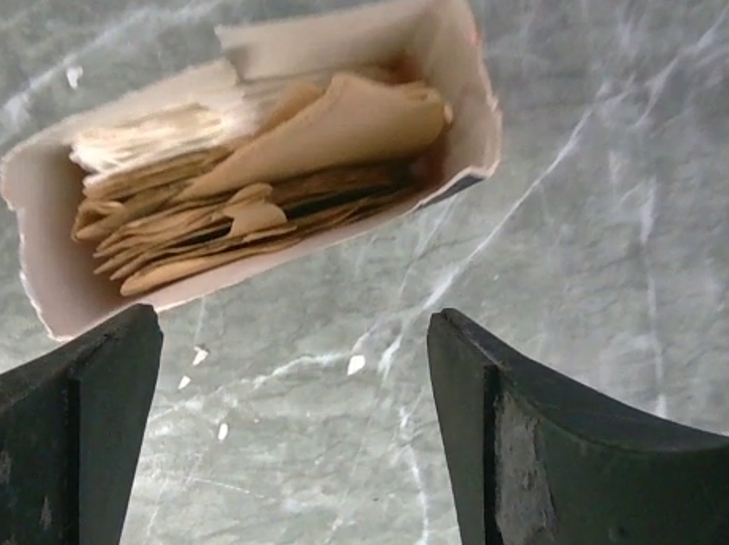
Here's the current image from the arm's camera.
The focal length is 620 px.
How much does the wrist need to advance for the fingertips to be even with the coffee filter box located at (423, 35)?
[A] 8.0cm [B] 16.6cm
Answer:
A
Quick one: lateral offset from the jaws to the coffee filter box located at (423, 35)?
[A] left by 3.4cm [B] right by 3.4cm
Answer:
B
